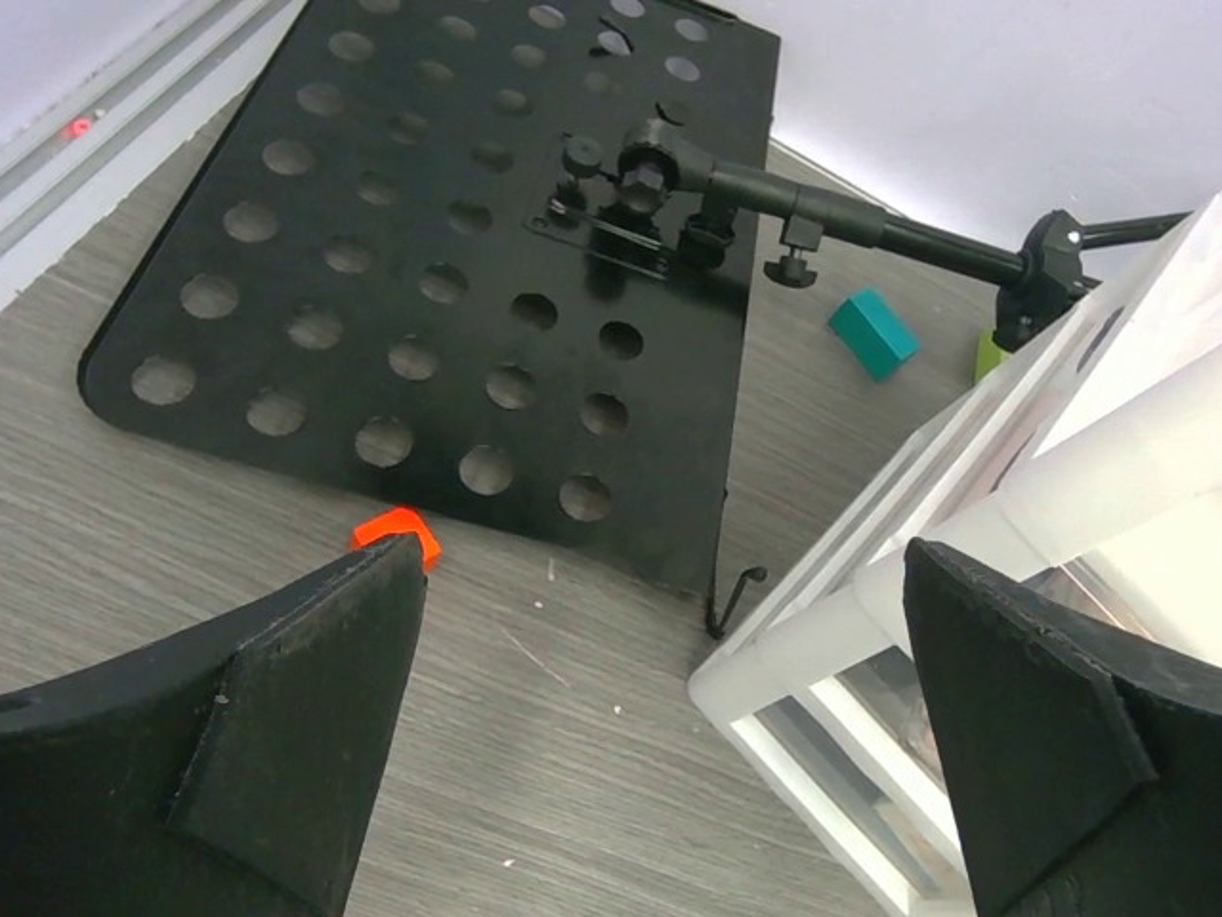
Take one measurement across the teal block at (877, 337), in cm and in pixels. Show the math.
Actual span ≈ 5.1 cm
Endpoints: (846, 300), (902, 366)
Apparent span = sqrt((902 - 846)^2 + (366 - 300)^2) = 87 px
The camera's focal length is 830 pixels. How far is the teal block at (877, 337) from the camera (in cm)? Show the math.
Distance from the camera = focal length * actual span / apparent span = 830 * 5.1 / 87 = 48.7 cm
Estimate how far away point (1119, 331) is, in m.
0.245
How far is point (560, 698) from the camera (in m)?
0.339
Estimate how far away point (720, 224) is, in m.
0.431
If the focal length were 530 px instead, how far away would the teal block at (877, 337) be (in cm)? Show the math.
Distance from the camera = focal length * actual span / apparent span = 530 * 5.1 / 87 = 31.1 cm
